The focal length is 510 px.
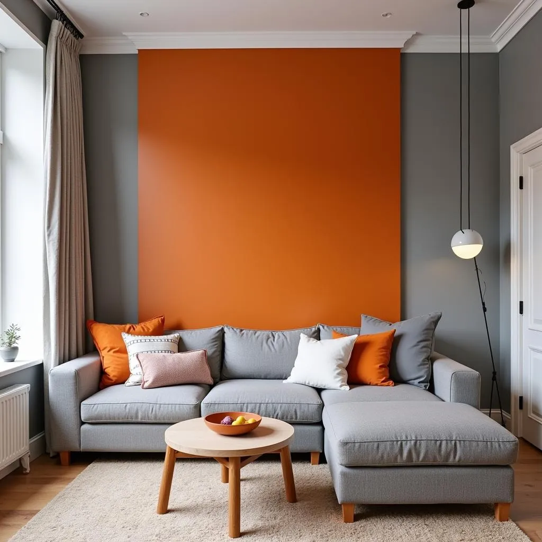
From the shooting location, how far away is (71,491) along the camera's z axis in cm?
283

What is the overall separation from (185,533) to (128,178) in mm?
2780

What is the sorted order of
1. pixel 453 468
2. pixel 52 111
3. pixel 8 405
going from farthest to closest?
pixel 52 111, pixel 8 405, pixel 453 468

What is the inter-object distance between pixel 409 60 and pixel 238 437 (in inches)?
129

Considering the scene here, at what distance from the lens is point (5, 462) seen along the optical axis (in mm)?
2908

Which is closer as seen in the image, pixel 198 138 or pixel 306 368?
pixel 306 368

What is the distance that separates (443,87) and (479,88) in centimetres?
29

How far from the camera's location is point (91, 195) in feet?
13.6

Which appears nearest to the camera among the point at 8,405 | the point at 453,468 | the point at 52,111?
the point at 453,468

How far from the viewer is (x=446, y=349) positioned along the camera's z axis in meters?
4.12

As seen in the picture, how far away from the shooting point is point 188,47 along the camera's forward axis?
13.5 feet

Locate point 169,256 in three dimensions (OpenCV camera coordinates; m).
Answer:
(-0.82, -0.11, 4.13)

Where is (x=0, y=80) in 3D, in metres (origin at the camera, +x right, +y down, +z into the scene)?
(-1.93, -1.36, 3.63)

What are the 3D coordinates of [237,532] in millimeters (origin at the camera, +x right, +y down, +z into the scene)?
(-151, 1191, 2320)

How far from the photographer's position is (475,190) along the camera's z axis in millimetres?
4125

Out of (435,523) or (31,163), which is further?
(31,163)

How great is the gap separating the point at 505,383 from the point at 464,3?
2.84m

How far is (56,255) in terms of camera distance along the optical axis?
353 cm

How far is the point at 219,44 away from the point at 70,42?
114cm

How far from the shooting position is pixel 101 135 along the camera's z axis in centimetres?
416

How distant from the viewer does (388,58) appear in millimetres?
4109

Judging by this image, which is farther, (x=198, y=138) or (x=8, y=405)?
(x=198, y=138)

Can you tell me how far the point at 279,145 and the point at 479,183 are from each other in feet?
5.42
